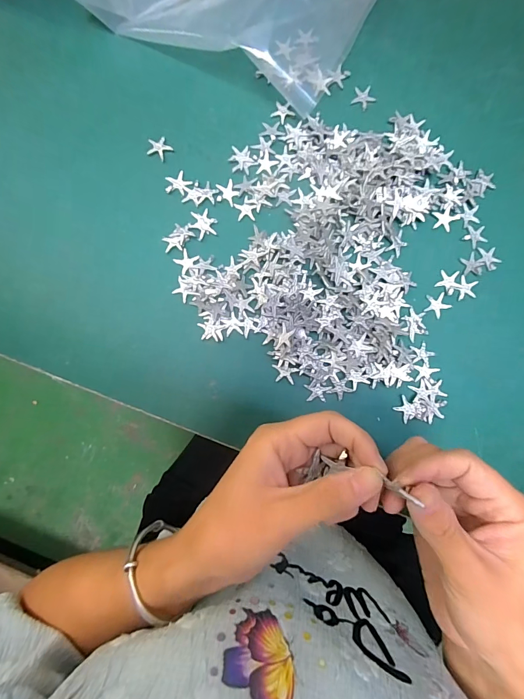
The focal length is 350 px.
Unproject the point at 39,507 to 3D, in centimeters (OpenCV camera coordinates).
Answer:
(-63.9, 45.3, 101.6)

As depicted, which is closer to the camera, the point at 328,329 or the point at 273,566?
the point at 273,566

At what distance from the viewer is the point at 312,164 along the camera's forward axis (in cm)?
33.2

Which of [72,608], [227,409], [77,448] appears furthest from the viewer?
[77,448]

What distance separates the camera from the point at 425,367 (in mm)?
326

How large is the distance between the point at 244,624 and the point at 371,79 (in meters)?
0.46

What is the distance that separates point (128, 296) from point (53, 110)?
0.20 meters

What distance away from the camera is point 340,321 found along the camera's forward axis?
12.63 inches

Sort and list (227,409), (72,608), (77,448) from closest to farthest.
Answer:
(72,608) → (227,409) → (77,448)

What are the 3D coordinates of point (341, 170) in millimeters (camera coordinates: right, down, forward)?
(73, -165, 325)

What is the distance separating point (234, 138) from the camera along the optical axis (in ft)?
1.12

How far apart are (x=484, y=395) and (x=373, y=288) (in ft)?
0.48

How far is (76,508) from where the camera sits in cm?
101.7

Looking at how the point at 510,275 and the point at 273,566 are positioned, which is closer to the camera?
the point at 273,566

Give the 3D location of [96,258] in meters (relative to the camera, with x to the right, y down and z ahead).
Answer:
(-0.155, -0.086, 0.331)

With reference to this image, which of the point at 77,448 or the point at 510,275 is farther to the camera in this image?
the point at 77,448

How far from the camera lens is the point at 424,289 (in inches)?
13.13

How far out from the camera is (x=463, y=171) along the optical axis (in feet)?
1.12

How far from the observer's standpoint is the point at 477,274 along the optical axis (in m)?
0.33

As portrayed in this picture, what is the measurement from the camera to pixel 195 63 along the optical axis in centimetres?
35.1

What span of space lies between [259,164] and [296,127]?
5.0 cm

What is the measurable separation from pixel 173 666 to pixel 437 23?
0.56 metres

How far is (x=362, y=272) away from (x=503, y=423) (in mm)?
191
